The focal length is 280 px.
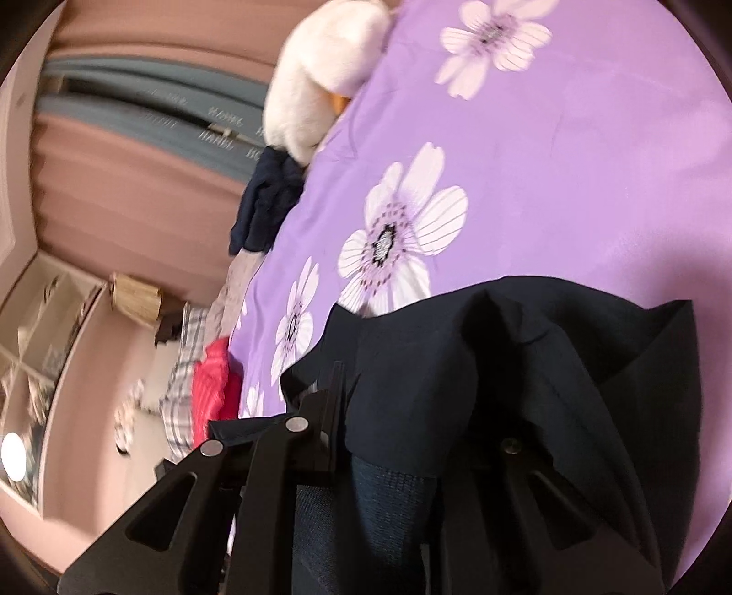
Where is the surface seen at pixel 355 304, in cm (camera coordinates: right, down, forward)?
(-0.9, 0.7, 33.0)

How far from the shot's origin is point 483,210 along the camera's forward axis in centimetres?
18.9

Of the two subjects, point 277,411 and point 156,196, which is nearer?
point 277,411

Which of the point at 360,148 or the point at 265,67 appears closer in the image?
the point at 360,148

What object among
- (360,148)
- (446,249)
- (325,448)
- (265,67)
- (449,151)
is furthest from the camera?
(265,67)

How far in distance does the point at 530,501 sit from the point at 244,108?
4.534 feet

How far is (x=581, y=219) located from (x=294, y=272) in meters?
0.588

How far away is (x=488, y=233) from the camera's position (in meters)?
0.180

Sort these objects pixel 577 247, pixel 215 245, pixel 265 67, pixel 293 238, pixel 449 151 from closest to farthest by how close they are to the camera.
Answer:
pixel 577 247 < pixel 449 151 < pixel 293 238 < pixel 265 67 < pixel 215 245

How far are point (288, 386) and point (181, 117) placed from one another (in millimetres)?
1391

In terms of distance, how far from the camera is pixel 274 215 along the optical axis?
61.3 centimetres

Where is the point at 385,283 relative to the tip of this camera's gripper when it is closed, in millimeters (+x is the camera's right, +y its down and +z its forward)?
(22, -52, 155)

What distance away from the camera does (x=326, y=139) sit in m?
0.541

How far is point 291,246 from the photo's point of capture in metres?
0.628

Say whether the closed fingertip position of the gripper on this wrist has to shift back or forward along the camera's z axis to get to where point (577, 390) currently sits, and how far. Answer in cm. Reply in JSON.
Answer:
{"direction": "back", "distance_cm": 6.4}

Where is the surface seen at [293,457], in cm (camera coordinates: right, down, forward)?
(-2.0, 4.6, 6.9)

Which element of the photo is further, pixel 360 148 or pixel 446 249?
pixel 360 148

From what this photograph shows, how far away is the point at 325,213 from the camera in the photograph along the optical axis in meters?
0.550

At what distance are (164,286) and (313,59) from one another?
174.1 cm

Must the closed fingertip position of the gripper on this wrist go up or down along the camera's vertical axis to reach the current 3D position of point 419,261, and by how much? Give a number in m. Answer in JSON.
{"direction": "up", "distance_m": 0.069}

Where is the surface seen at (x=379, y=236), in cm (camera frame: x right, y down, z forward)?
(2.0, -7.2, 32.7)

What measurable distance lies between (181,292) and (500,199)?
6.483ft

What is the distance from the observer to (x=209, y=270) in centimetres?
156.2

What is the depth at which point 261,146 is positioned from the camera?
1.137m

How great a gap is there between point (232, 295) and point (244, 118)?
830mm

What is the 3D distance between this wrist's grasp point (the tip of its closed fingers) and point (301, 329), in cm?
37.2

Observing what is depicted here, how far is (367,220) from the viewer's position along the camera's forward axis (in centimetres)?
37.3
